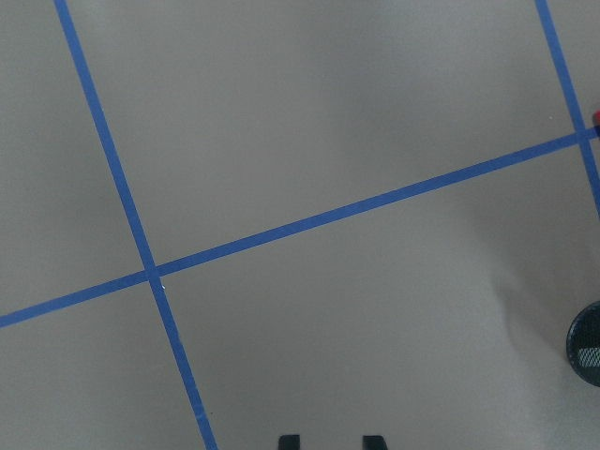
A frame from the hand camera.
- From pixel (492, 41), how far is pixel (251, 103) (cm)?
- 21.8 centimeters
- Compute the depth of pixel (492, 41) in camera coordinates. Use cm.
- 38.0 centimeters
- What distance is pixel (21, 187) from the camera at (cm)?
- 38.3 centimeters
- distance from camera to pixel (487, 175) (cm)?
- 38.7 centimeters
